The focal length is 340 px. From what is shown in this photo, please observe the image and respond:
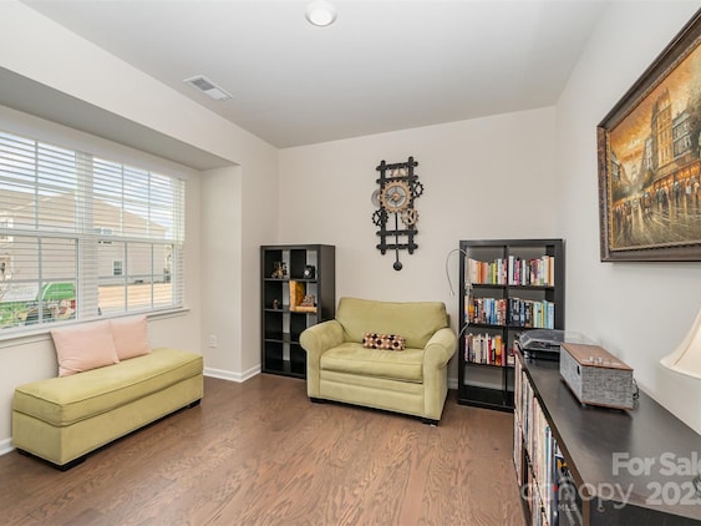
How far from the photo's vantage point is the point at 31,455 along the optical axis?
2.18 meters

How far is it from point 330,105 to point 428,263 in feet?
6.01

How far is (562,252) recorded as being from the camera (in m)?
2.82

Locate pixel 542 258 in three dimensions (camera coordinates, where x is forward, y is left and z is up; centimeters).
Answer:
(292, -162, 4)

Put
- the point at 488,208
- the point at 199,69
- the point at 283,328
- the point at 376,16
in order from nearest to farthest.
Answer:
the point at 376,16 → the point at 199,69 → the point at 488,208 → the point at 283,328

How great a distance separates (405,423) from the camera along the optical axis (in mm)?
2731

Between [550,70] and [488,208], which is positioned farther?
[488,208]

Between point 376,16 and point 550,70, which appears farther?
point 550,70

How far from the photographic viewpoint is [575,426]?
3.70 feet

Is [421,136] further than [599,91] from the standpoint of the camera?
Yes

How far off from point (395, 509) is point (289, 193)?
11.3 ft

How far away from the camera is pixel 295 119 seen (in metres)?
3.40

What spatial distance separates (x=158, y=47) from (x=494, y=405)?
148 inches

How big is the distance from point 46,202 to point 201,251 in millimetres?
1508

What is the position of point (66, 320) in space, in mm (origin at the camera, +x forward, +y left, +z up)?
(2640, 2251, -458)

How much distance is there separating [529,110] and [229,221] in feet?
10.5

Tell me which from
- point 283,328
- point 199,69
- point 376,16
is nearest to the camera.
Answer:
point 376,16

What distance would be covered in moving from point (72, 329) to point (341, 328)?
2264 millimetres

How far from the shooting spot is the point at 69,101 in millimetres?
2175

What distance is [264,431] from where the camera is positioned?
256 cm

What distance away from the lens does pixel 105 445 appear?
90.8 inches

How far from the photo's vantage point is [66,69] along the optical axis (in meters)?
2.07

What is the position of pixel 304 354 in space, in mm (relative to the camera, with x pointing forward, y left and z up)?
(4015, 550, -1082)
